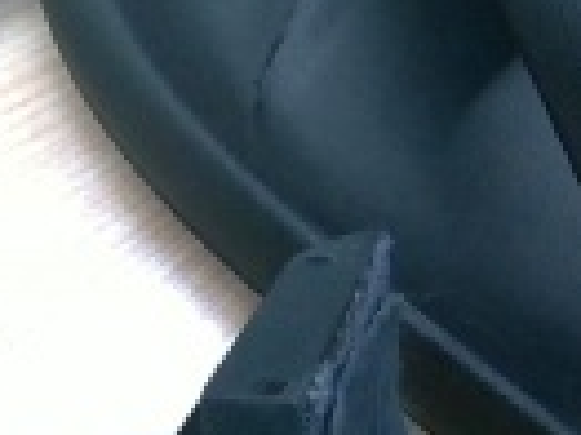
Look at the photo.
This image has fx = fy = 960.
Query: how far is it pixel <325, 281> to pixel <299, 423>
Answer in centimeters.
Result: 2.3 centimeters
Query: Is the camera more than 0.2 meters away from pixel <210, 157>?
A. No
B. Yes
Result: A
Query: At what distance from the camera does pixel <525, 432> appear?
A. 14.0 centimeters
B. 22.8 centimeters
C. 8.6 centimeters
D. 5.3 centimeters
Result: A
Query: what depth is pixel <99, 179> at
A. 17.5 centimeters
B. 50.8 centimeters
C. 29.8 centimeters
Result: A
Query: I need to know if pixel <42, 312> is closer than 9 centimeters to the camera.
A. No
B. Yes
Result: A
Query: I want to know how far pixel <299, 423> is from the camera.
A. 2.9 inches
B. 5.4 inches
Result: A
